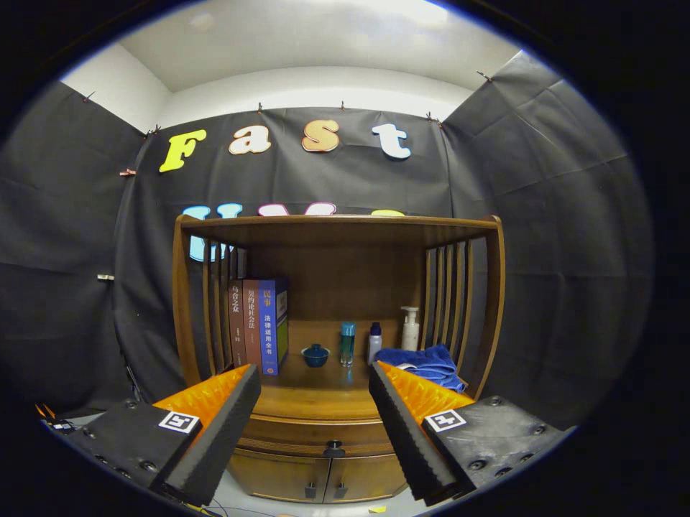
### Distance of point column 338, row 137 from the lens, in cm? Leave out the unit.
119.0

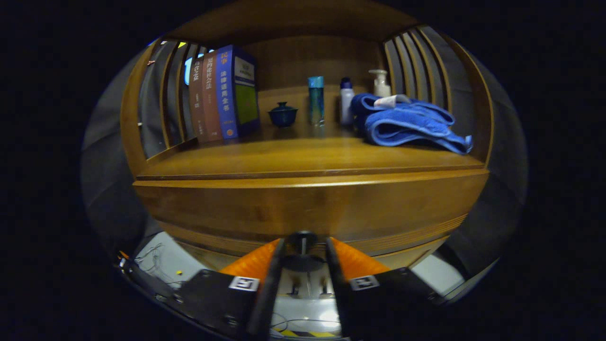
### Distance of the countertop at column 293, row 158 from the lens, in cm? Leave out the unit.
14.0

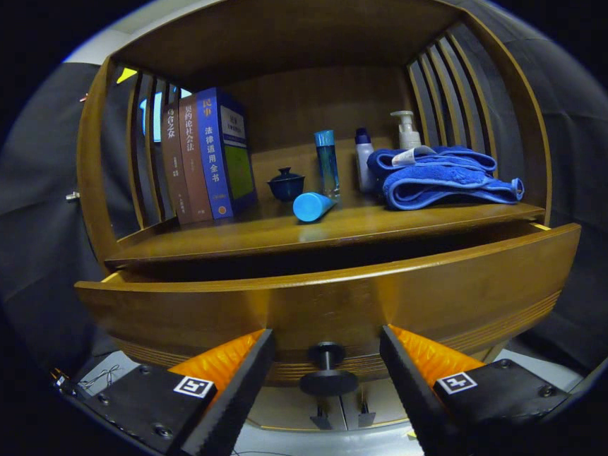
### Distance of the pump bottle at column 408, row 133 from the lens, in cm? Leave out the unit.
38.6

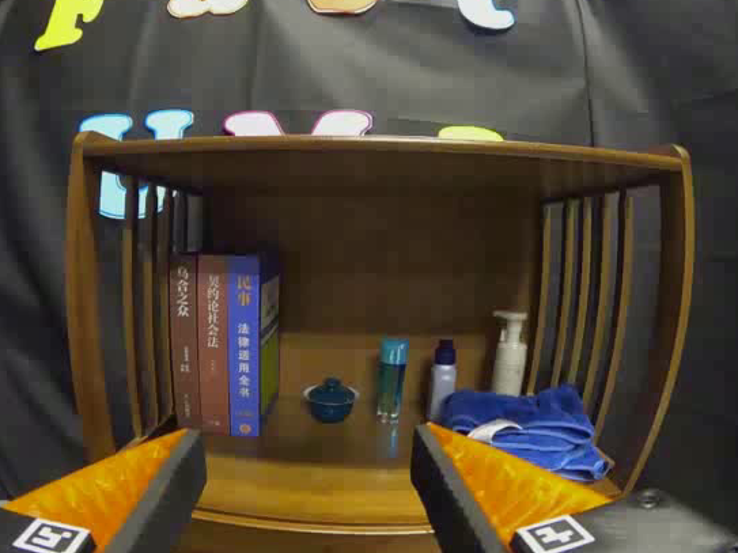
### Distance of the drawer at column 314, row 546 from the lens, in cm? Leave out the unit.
32.8

